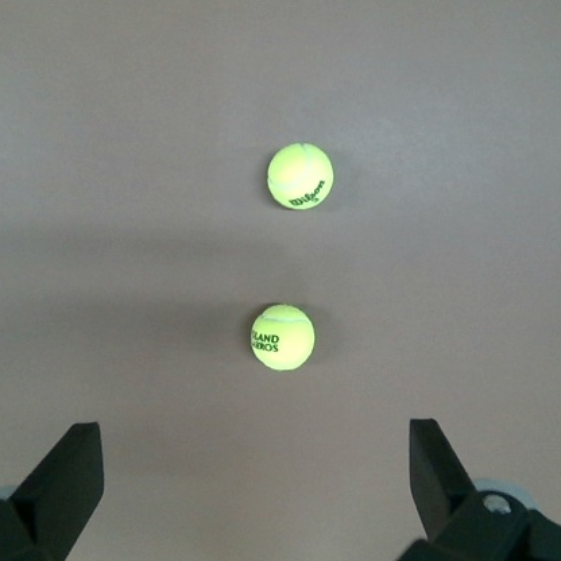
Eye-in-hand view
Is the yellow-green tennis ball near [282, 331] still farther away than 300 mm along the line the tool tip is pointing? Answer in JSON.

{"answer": true}

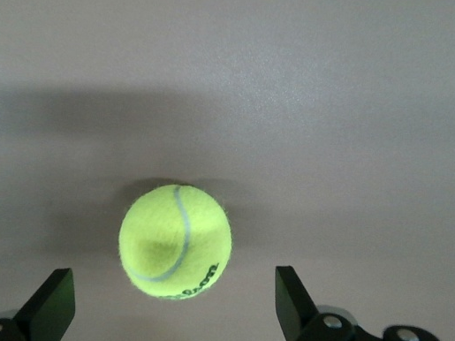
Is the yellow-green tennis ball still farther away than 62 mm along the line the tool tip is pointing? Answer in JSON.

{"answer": false}

